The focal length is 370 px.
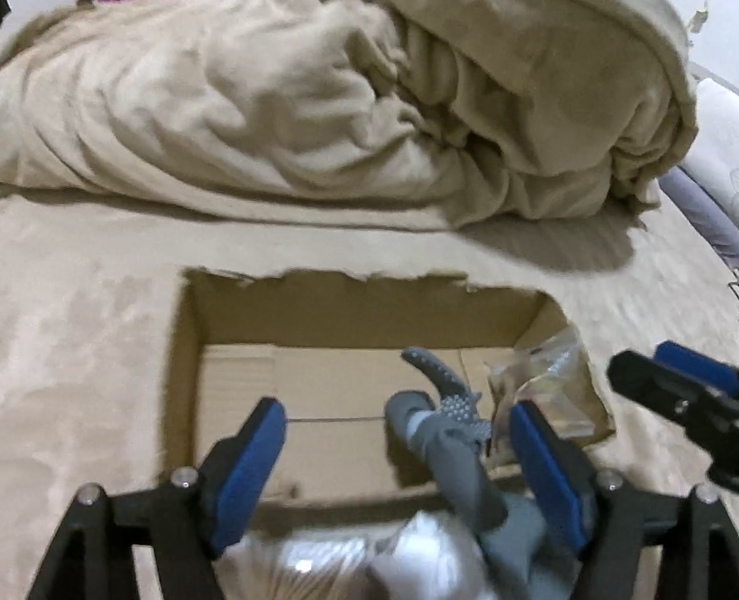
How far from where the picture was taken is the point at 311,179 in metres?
0.33

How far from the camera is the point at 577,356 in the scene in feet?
0.72

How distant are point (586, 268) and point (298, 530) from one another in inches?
17.32

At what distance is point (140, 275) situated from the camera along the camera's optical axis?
27.2cm

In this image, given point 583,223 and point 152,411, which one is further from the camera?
point 583,223

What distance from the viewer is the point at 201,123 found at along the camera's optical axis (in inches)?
11.20

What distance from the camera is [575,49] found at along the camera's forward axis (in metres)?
0.21

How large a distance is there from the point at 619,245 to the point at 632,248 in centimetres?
3.9

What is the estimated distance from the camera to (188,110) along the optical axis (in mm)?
279

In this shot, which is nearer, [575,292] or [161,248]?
[161,248]

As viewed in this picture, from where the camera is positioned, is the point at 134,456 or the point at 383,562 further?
the point at 134,456

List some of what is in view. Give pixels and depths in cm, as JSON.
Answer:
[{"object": "cardboard box", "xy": [183, 380], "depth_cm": 18.1}, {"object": "grey glove", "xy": [451, 439], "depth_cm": 14.2}]

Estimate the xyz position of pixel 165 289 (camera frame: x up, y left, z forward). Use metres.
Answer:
(0.009, 0.167, 0.266)

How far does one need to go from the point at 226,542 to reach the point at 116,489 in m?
0.16

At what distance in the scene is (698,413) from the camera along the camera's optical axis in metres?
0.08

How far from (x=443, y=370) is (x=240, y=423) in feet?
0.41

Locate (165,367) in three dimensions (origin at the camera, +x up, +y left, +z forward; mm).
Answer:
(-31, 97, 152)

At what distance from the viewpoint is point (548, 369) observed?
0.22 metres
